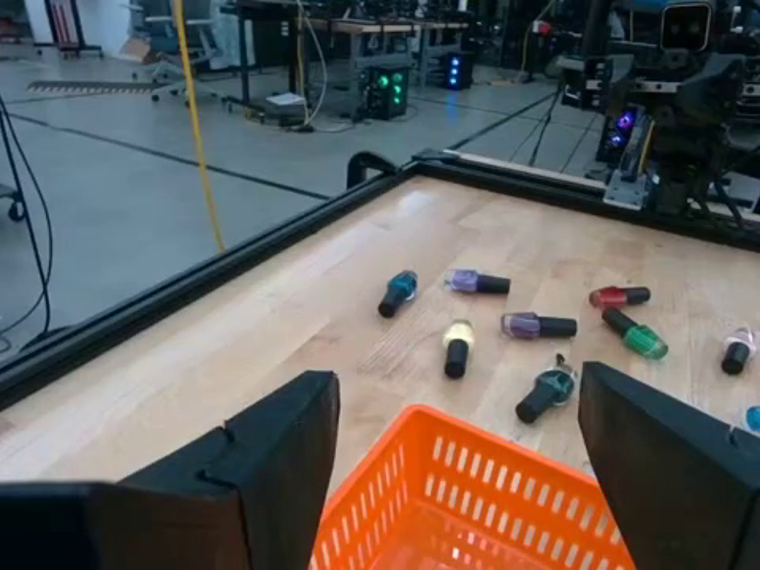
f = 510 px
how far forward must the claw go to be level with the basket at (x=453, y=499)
4.8 in
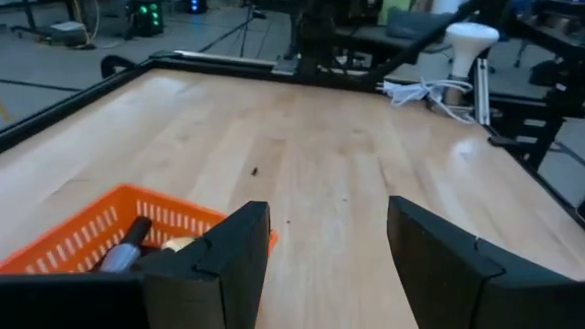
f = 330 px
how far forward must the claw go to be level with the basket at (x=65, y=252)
4.1 in
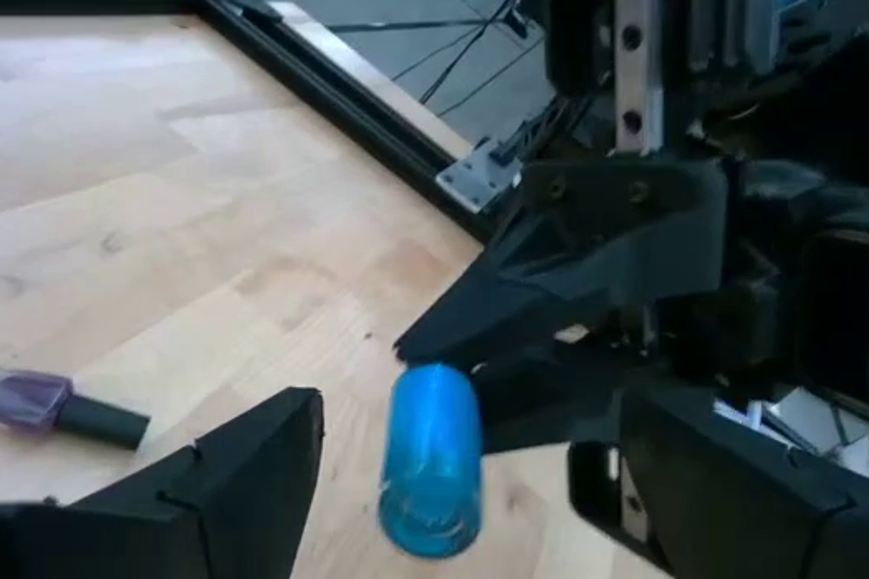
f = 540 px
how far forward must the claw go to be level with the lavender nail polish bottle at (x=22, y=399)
3.1 in
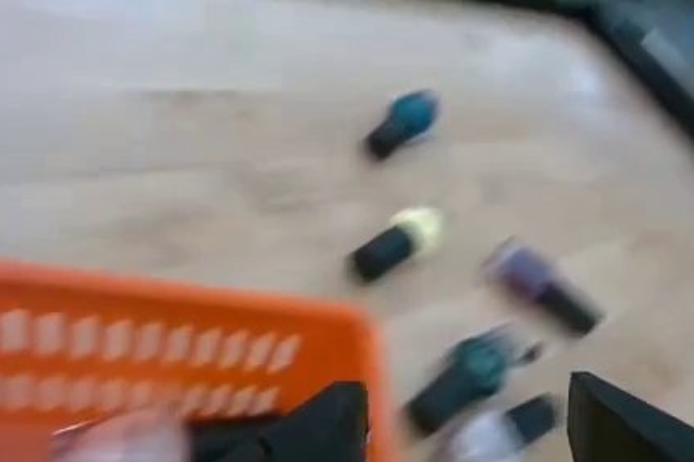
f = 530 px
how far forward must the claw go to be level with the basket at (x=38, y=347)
0.8 in
